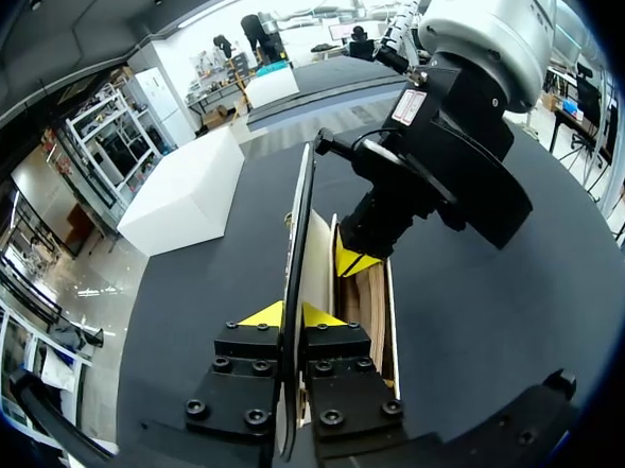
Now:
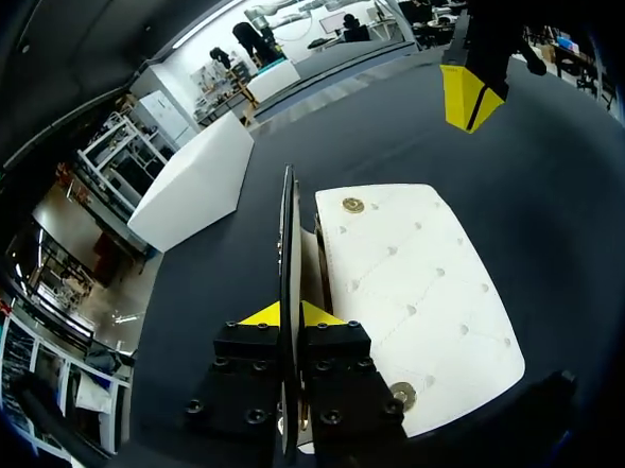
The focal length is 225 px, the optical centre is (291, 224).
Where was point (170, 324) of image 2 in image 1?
[158, 331]
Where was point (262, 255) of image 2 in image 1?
[246, 288]
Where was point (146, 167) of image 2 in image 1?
[130, 144]
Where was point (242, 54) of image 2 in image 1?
[245, 46]
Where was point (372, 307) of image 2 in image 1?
hidden
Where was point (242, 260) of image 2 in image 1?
[228, 288]
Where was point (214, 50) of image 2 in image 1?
[218, 37]
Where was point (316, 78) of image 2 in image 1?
[315, 96]
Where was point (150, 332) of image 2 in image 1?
[137, 334]
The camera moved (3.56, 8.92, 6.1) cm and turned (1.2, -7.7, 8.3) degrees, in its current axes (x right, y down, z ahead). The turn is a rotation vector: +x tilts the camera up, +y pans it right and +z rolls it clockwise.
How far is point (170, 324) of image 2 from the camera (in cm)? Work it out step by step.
Same point in image 1: (158, 331)
Lens distortion: too large to triangulate
Depth ≈ 36.8 cm
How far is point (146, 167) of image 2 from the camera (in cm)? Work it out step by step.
Same point in image 1: (130, 144)
Lens distortion: too large to triangulate
Depth ≈ 319.7 cm
